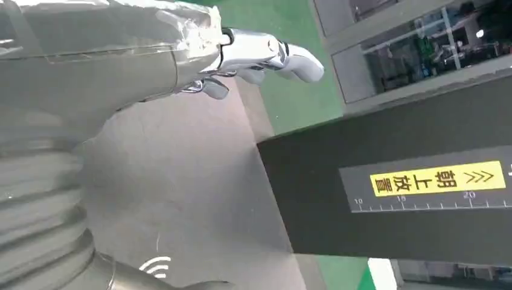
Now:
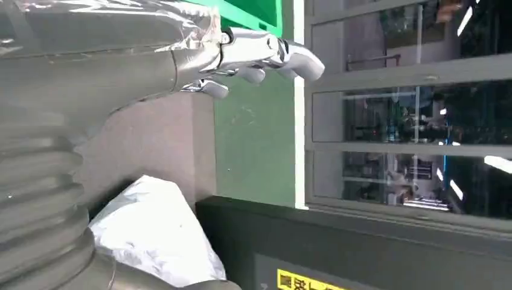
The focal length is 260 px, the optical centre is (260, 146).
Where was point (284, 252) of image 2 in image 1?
[372, 154]
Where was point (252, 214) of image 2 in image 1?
[324, 128]
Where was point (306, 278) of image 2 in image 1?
[408, 171]
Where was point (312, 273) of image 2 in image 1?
[414, 163]
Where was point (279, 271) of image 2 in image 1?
[373, 177]
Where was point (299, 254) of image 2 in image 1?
[392, 147]
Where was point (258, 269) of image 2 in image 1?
[347, 185]
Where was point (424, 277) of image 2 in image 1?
out of view
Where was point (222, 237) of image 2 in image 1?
[297, 168]
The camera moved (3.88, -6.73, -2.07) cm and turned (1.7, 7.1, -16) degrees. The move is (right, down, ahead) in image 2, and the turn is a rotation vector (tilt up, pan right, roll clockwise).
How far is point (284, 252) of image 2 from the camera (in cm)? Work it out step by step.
In image 1: (372, 154)
Lens distortion: small
Without the rotation = (372, 154) rotated by (-1.7, -7.1, 16) degrees = (329, 186)
Shift in y = 186 − 252 = -66 px
Pixels from centre = 186 − 146 = 40 px
Depth = (focal length × move down − pixels from centre × move ahead) ÷ shift = (260 × (-6.73) − 40 × (-2.07)) ÷ (-66) = (-1749.8 − (-82.8)) ÷ (-66) = -1667 ÷ (-66) = 25.3 cm
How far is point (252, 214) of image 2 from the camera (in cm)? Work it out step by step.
In image 1: (324, 128)
Lens distortion: small
Without the rotation = (324, 128) rotated by (-1.7, -7.1, 16) degrees = (292, 149)
Shift in y = 149 − 214 = -65 px
Pixels from centre = 149 − 146 = 3 px
Depth = (focal length × move down − pixels from centre × move ahead) ÷ shift = (260 × (-6.73) − 3 × (-2.07)) ÷ (-65) = (-1749.8 − (-6.21)) ÷ (-65) = -1743.59 ÷ (-65) = 26.8 cm
